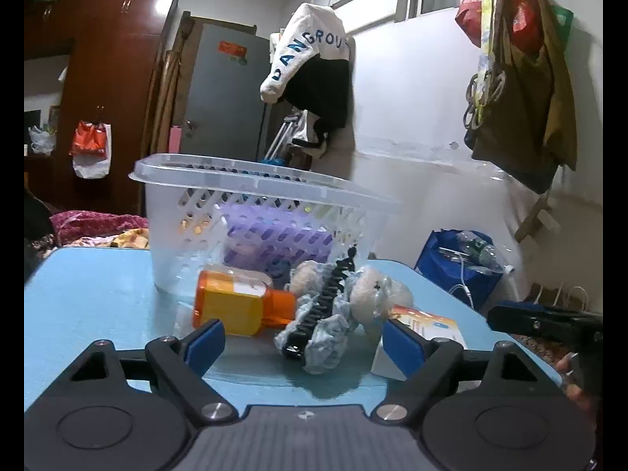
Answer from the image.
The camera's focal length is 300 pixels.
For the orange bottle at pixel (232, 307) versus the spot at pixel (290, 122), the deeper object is the spot at pixel (290, 122).
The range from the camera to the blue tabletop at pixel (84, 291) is 227 mm.
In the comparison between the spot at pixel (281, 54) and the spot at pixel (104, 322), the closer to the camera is the spot at pixel (104, 322).
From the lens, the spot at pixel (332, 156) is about 1545 mm away.
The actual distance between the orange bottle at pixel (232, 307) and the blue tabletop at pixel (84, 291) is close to 172 mm.
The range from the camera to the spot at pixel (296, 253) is 300 mm.
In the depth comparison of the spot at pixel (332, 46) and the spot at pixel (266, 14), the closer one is the spot at pixel (332, 46).
